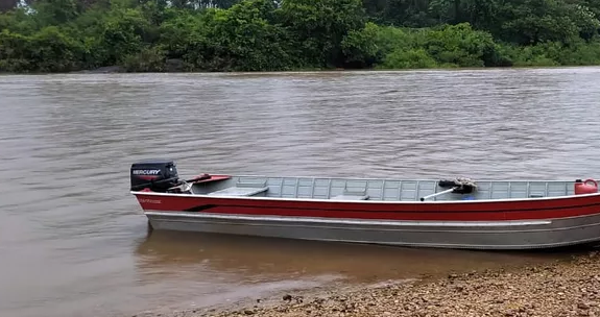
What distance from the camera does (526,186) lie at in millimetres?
9082

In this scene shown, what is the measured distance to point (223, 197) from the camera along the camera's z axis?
9445mm

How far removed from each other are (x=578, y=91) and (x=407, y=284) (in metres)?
29.7

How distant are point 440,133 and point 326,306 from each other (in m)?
13.7

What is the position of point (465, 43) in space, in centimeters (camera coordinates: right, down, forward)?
(1533, -1066, 6337)

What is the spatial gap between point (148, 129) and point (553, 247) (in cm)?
1582

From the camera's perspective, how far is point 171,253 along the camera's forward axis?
923 cm

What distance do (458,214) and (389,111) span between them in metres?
18.4

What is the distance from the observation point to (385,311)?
637 centimetres

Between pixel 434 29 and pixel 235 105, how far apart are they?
42097 millimetres

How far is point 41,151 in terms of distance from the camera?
17.9 m

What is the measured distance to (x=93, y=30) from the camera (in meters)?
66.7

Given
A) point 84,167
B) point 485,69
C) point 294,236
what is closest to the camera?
point 294,236

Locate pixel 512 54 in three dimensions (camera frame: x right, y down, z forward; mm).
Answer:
(20201, -9861, 64839)

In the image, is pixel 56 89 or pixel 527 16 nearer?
pixel 56 89

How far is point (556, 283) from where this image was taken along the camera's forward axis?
702cm

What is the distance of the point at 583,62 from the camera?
67010 millimetres

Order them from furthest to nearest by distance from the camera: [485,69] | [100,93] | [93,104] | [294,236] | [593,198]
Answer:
[485,69], [100,93], [93,104], [294,236], [593,198]

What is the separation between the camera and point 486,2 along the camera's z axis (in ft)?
219

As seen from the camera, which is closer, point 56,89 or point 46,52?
point 56,89

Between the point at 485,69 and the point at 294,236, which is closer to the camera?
the point at 294,236

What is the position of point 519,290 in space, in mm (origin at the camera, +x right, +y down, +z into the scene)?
(2181, 1314, 6801)

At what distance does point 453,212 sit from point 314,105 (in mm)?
20856
